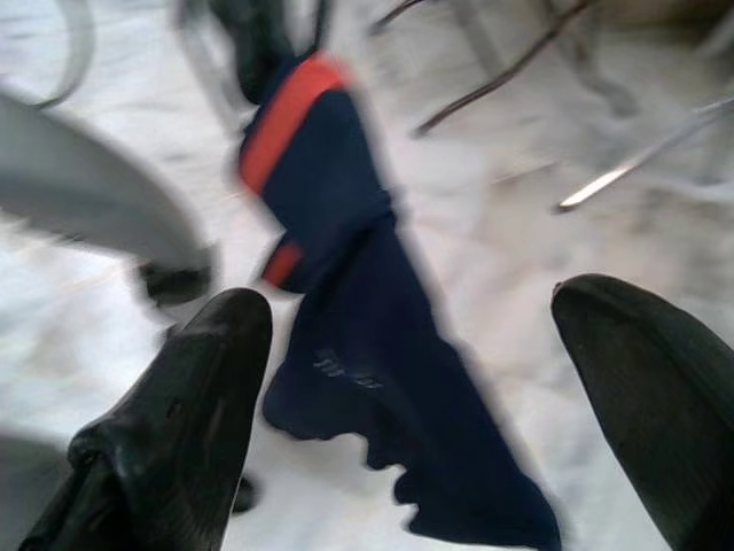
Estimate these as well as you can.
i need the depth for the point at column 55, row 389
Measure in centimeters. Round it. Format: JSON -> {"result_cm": 86}
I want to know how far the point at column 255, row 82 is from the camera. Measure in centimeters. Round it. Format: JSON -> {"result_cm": 26}
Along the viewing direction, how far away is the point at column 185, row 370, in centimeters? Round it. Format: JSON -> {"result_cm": 7}
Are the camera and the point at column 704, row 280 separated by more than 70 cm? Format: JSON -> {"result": true}
